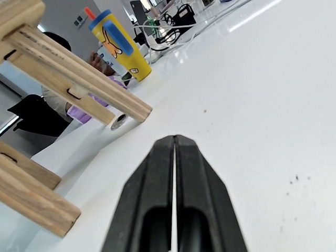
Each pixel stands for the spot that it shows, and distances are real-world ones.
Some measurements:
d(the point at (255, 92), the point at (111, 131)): 32.1 centimetres.
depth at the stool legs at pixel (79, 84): 25.8 centimetres.
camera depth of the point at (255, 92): 17.8 centimetres.
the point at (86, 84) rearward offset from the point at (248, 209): 15.1 centimetres.
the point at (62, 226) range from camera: 20.0 centimetres.
